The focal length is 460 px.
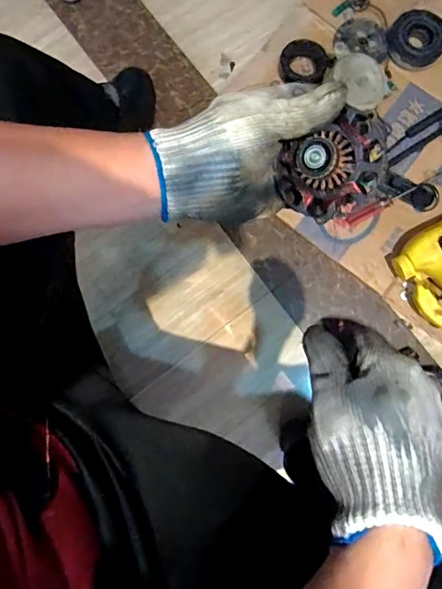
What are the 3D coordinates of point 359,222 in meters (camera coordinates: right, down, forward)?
(0.250, -0.130, 0.809)

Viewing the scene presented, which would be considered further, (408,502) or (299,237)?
(299,237)

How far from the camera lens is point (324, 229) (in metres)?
0.833

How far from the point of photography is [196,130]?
28.8 cm

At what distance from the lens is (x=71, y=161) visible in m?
0.293

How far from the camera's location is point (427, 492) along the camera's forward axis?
24.0 cm

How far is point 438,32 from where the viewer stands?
2.630ft

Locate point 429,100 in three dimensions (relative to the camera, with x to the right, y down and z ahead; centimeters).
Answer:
(40.3, -37.7, 84.4)

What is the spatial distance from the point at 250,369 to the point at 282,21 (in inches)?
26.38

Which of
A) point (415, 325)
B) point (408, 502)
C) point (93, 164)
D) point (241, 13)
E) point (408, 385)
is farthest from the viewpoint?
point (241, 13)

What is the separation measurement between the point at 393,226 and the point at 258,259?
24.9 centimetres

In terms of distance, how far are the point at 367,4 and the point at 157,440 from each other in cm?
88.3

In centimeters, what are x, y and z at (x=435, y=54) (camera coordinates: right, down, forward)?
(40.5, -45.5, 81.7)

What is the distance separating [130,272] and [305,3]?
62.8 cm

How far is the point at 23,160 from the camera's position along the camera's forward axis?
0.292m

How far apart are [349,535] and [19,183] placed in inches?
11.01

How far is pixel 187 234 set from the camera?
82.7 cm

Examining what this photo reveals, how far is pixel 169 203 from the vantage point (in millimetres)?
310

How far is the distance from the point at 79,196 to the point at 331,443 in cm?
21.7

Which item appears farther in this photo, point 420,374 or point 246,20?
point 246,20

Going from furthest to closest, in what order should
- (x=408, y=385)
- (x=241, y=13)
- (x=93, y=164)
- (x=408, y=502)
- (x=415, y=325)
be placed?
(x=241, y=13) → (x=415, y=325) → (x=93, y=164) → (x=408, y=385) → (x=408, y=502)

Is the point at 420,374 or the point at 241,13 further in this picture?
the point at 241,13

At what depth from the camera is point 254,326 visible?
82.1 cm
